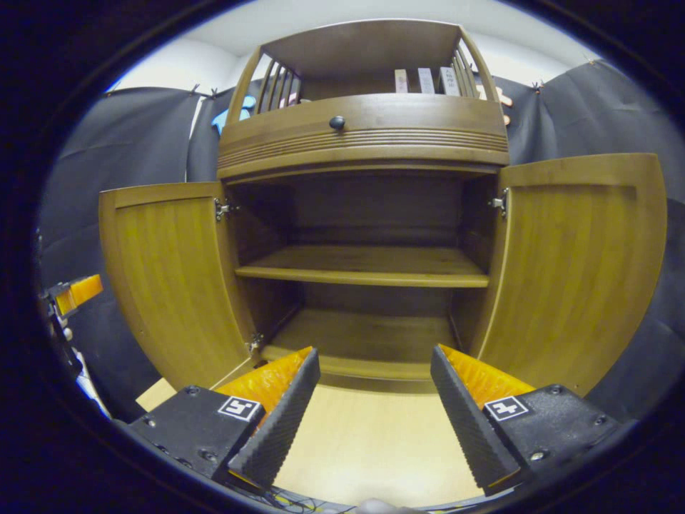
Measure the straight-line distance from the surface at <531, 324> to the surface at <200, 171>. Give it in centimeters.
About 140.7 cm apart.

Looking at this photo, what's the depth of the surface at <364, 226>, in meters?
0.757 m, roughly.

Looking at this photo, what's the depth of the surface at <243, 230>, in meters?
Around 0.565 m.

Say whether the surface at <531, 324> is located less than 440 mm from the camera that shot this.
Yes.

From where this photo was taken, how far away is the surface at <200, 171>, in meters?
That's 0.963 m.

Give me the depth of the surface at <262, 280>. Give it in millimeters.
Close to 665 mm.

